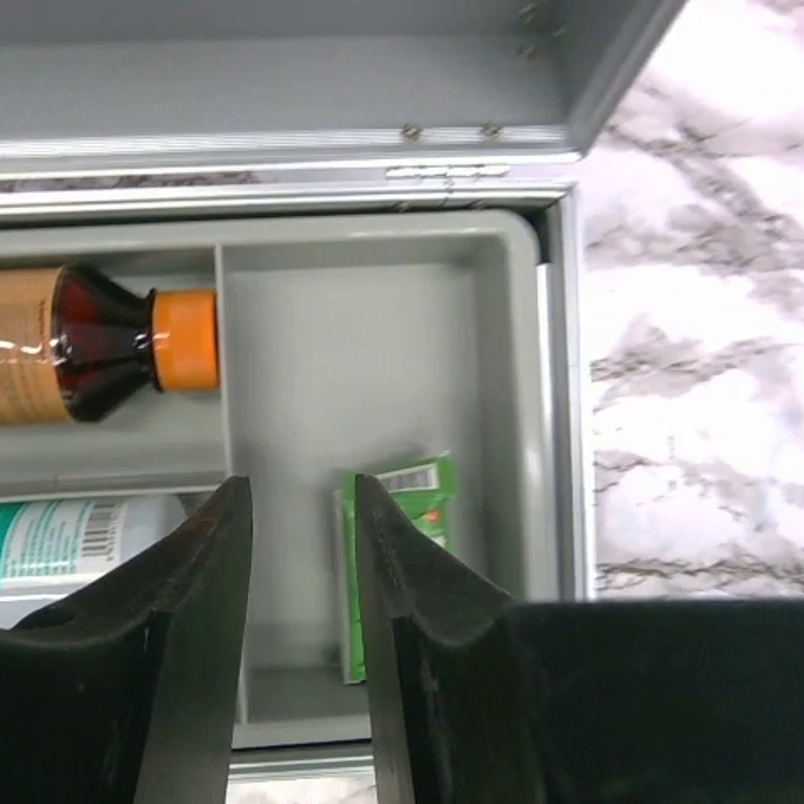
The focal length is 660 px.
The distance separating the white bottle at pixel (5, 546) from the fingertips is 7.9cm.
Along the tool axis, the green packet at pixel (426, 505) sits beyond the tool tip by 2.0cm.
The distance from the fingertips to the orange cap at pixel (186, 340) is 5.4cm.
